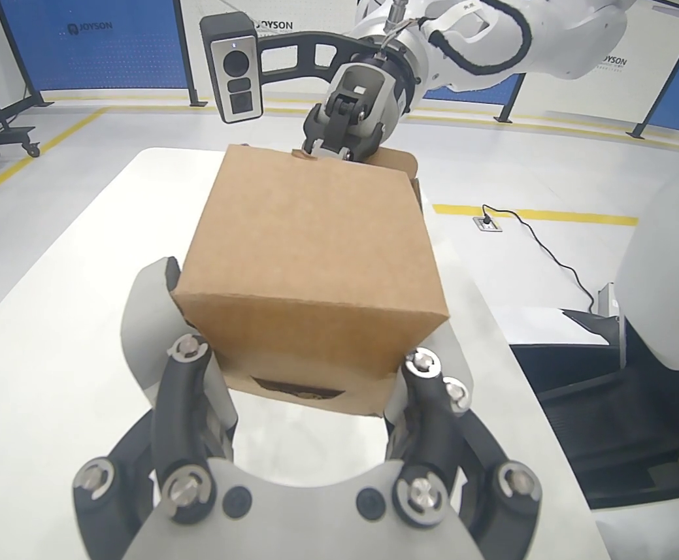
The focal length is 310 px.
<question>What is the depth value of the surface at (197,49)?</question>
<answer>Approximately 2.44 metres.</answer>
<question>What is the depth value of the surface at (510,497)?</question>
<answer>Approximately 0.07 metres.</answer>
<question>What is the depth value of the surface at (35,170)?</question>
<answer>Approximately 1.70 metres.</answer>
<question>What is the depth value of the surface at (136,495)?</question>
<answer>Approximately 0.07 metres.</answer>
